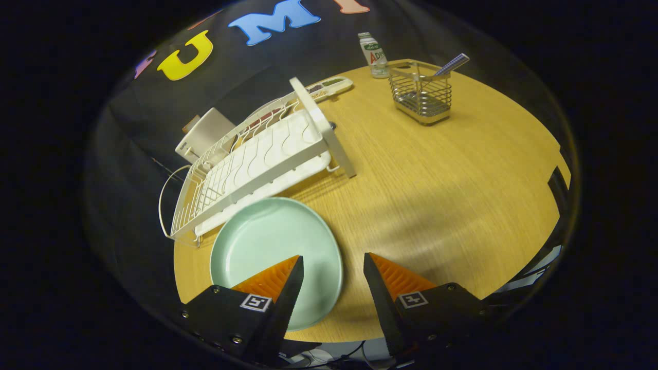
Question: Which one is less deep in the scene, the flat white tray located at x=331, y=89 or the pale green plate located at x=272, y=252?
Answer: The pale green plate.

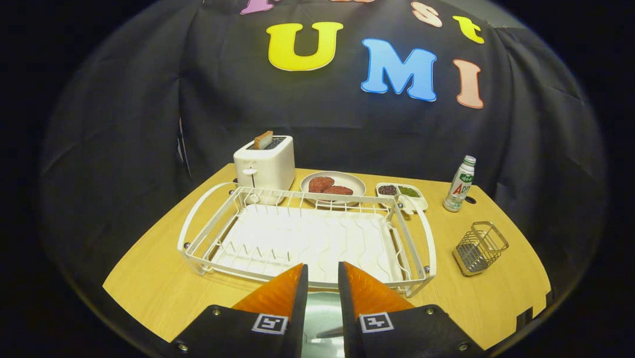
Question: Which one is less deep in the scene, the pale plate located at x=321, y=315 or the white toaster located at x=265, y=164?
Answer: The pale plate.

